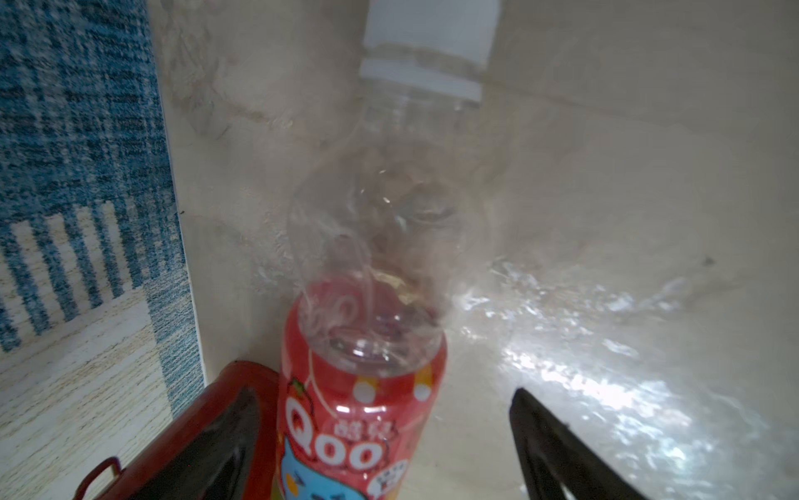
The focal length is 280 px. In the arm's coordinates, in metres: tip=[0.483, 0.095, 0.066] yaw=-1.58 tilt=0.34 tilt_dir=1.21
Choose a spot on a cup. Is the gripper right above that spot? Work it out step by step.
Cup: at (242, 376)
Spot straight below the gripper: (387, 401)
Offset right in the image ≈ -0.112 m
Offset up in the image ≈ -0.058 m (as if seen from straight overhead; perspective puts the point's pixel above the landing spot)
Image right, in the arm's axes = (cos(yaw), sin(yaw)) = (cos(-1.58), sin(-1.58)) = (-0.009, -1.000)
Image up, in the arm's axes = (-sin(yaw), cos(yaw)) = (1.000, -0.009)
Move = offset right * image right + offset up * image up = -0.112 * (-0.009, -1.000) + (-0.058) * (1.000, -0.009) = (-0.057, 0.113) m
Target = tip + move = (0.483, 0.095) + (-0.057, 0.113) = (0.426, 0.208) m
Length of the move = sqrt((-0.057)^2 + 0.113^2) = 0.127 m
Lined up (within 0.02 m)? 0.127 >= 0.02, so no
